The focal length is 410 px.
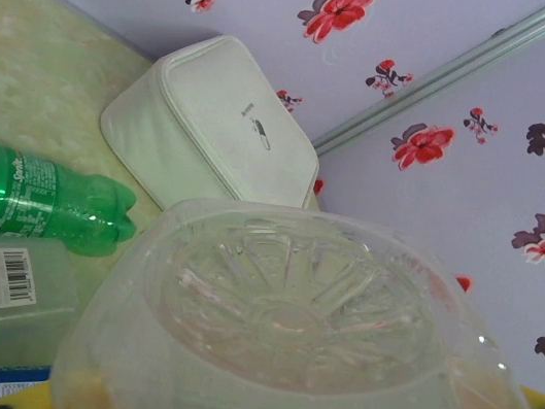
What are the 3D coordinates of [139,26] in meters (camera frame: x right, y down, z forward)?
(-0.171, -0.229, 0.519)

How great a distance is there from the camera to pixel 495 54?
730mm

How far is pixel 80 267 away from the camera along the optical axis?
313 millimetres

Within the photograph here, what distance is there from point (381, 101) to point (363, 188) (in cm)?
17.6

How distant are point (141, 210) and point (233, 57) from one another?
23.7 centimetres

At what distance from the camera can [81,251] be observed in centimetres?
28.9

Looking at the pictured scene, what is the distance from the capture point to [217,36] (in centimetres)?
51.7

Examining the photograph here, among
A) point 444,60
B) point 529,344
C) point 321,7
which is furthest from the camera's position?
point 444,60

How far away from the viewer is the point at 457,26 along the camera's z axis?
682mm

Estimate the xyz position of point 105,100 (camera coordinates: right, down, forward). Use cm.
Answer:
(-17.5, -10.9, 42.3)

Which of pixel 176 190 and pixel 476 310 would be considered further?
pixel 476 310

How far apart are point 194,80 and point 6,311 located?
0.893 feet

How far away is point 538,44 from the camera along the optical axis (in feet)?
2.327

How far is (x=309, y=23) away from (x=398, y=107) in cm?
30.0

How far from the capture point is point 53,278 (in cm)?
23.0

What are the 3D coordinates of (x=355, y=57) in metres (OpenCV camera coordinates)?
(0.140, -0.247, 0.685)

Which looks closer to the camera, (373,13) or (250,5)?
(250,5)

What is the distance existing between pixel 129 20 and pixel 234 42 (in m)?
0.134

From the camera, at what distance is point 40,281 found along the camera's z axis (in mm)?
223

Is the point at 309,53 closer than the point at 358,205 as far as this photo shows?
Yes

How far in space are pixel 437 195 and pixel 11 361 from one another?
69.7cm

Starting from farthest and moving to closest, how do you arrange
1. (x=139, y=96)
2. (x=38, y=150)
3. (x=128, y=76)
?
(x=128, y=76) > (x=139, y=96) > (x=38, y=150)

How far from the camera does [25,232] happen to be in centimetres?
24.4
